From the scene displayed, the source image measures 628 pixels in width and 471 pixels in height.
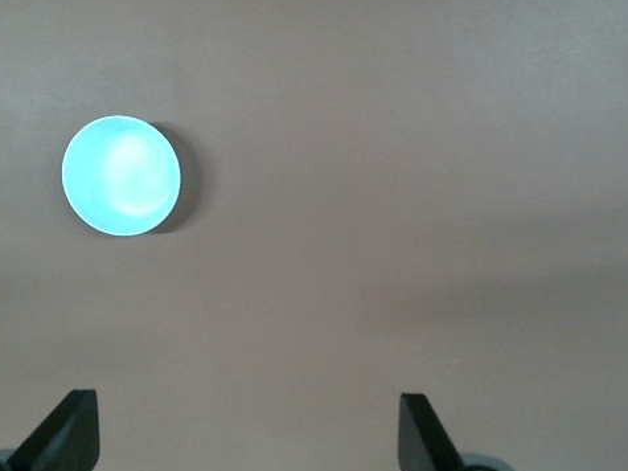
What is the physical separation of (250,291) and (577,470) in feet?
1.428

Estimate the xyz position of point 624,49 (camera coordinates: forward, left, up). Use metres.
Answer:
(0.528, -0.317, 0.190)

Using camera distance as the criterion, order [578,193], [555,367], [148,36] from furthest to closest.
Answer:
1. [555,367]
2. [578,193]
3. [148,36]

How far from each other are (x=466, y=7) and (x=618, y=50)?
0.534ft

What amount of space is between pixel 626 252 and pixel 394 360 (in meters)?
0.277

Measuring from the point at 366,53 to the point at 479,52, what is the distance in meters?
0.115

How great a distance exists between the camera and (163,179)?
53.4 centimetres

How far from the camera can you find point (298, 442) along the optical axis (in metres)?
0.603

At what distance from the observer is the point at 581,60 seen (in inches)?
20.82

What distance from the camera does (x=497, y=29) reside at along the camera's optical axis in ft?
1.707

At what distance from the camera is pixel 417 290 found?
571mm

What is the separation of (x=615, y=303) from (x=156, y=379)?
0.520 metres

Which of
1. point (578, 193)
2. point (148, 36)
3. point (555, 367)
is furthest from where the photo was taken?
point (555, 367)

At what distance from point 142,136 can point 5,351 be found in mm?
299

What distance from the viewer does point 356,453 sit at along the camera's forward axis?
0.607 metres

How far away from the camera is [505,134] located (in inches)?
21.30

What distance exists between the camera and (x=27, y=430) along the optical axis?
0.592 meters

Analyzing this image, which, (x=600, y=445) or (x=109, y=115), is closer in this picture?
(x=109, y=115)

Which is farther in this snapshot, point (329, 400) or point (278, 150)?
point (329, 400)

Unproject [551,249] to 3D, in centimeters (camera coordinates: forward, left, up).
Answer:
(56.6, -25.7, -1.5)

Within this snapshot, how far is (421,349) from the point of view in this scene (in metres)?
0.584

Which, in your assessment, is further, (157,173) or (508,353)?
(508,353)

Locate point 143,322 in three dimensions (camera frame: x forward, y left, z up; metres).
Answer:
(0.570, 0.192, -0.097)
